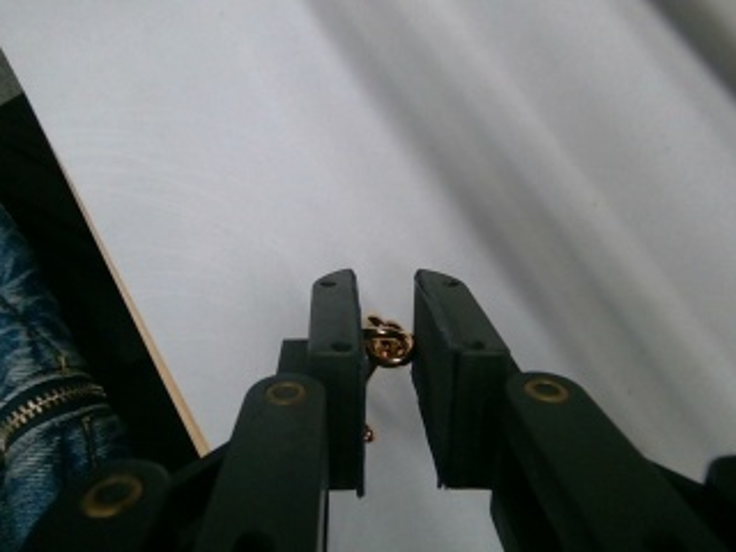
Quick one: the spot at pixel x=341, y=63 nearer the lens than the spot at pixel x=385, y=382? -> No
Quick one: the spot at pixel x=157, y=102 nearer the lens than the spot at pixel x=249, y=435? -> No
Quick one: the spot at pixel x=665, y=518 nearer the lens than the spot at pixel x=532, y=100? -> Yes
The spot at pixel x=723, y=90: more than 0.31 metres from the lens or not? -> No
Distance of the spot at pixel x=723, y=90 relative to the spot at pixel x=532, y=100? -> Best guess: 0.047 metres.
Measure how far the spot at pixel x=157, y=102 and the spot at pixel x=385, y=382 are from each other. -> Approximately 0.107 metres.
